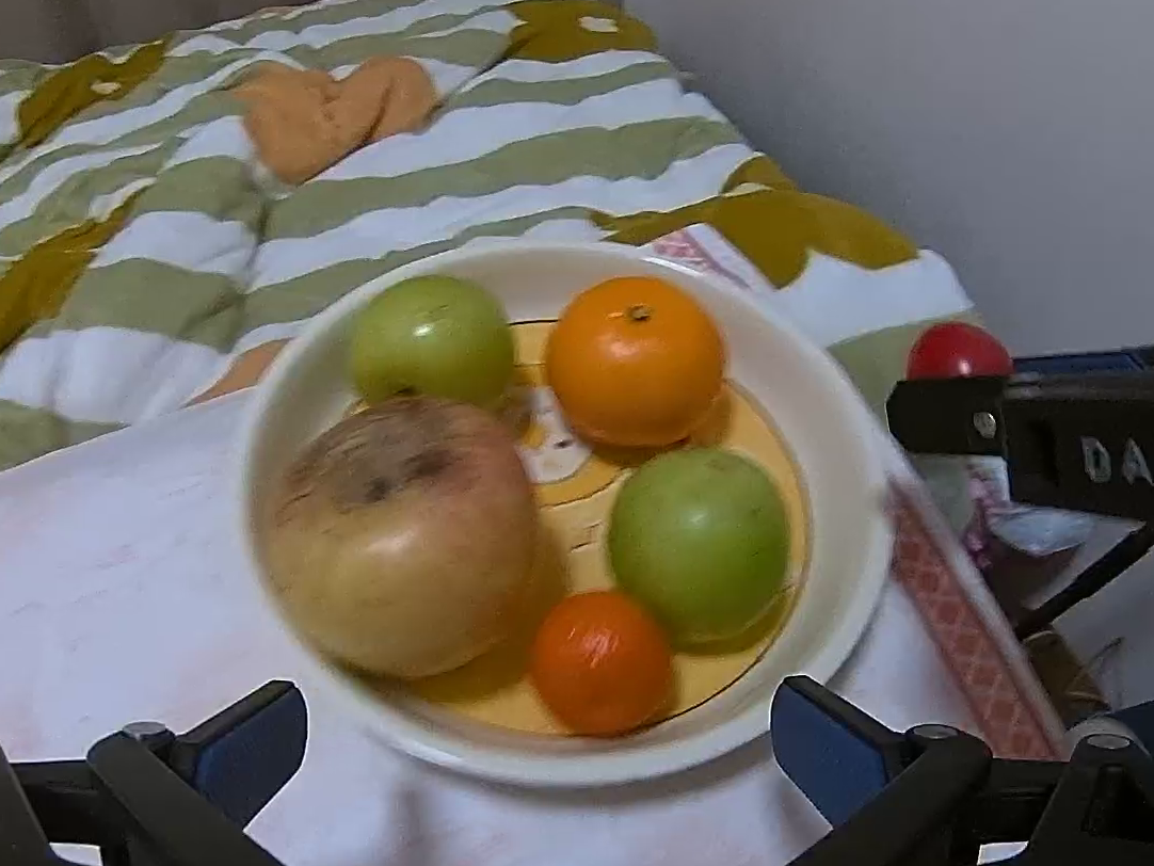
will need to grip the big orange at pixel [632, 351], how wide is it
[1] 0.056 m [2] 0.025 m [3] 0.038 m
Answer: [1] 0.056 m
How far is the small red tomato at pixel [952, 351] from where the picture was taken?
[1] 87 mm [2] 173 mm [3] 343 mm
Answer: [2] 173 mm
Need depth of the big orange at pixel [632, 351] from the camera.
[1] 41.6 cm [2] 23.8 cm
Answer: [2] 23.8 cm
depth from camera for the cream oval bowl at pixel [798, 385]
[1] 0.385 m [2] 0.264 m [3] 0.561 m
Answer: [2] 0.264 m
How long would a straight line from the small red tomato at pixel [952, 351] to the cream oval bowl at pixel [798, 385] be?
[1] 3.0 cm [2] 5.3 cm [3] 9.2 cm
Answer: [3] 9.2 cm
